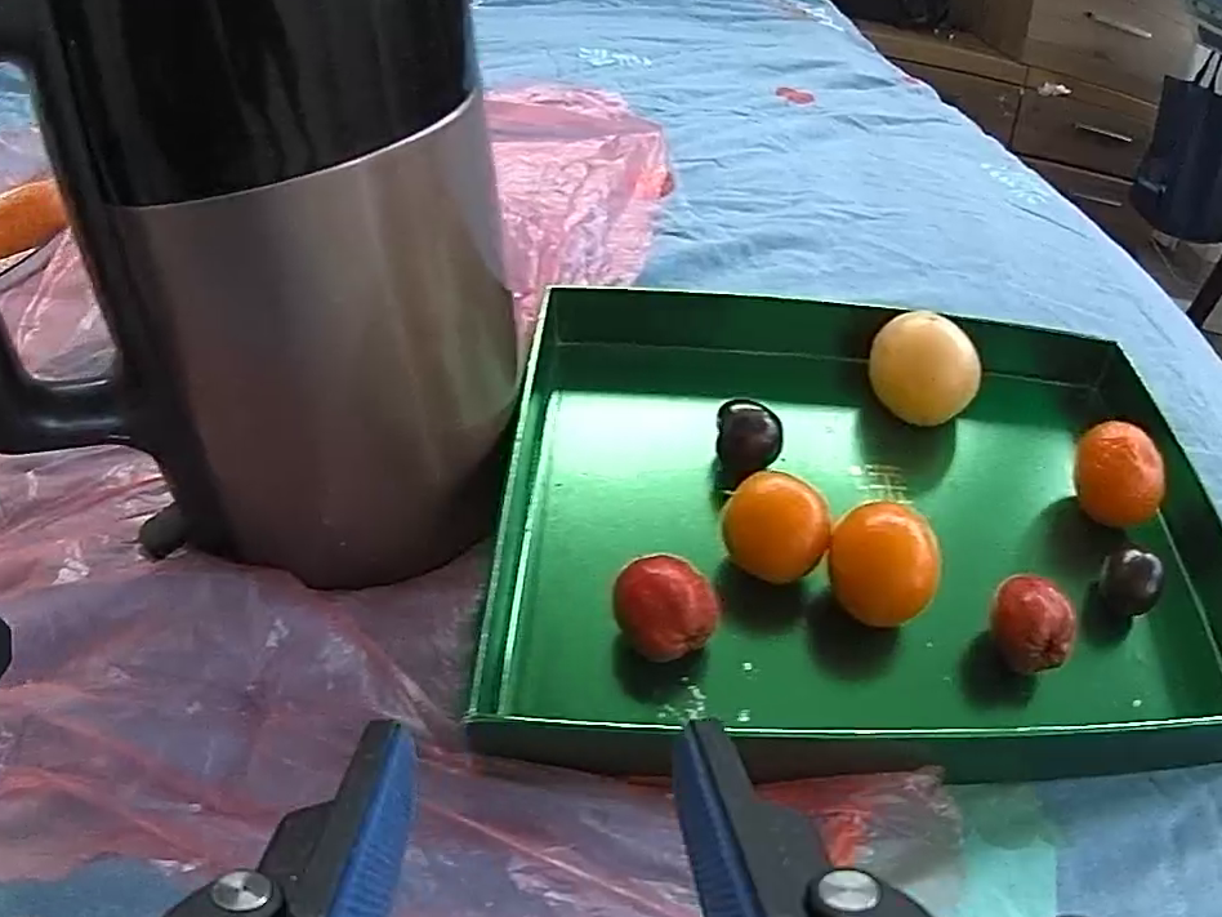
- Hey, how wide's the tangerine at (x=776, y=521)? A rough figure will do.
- Around 37 mm.
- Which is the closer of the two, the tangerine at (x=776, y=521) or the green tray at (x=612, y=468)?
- The tangerine.
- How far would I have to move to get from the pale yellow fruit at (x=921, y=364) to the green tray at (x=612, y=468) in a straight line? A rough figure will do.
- Around 142 mm.
